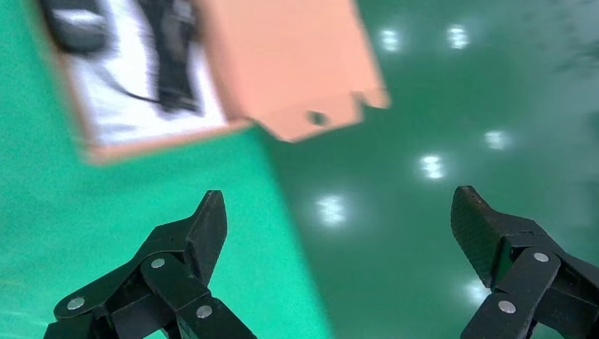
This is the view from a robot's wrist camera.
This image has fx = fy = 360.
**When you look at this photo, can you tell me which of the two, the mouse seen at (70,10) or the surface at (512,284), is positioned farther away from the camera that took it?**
My answer is the mouse seen at (70,10).

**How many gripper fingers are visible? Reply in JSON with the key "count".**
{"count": 2}

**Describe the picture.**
Two black gripper fingers reach over a green surface, with an open brown box holding dark items at the top left.

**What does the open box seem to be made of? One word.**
Cardboard

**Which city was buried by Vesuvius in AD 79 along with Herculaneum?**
Pompeii was buried by the eruption of Vesuvius in AD 79.

